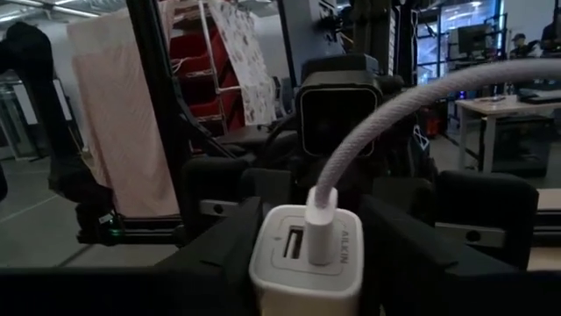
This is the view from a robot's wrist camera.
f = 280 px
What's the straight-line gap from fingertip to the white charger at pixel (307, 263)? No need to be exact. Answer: 4 centimetres
